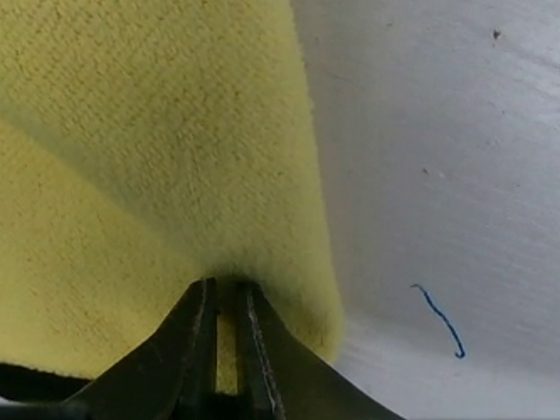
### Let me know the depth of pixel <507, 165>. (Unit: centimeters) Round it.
About 13 centimeters from the camera.

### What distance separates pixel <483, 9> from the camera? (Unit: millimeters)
Pixel <483, 9> sits about 119 millimeters away.

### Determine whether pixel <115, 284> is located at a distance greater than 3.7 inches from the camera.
yes

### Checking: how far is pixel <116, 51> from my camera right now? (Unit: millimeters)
112 millimeters or so.

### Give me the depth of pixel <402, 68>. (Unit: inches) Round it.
Looks like 5 inches.

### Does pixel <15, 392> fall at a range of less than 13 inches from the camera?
yes

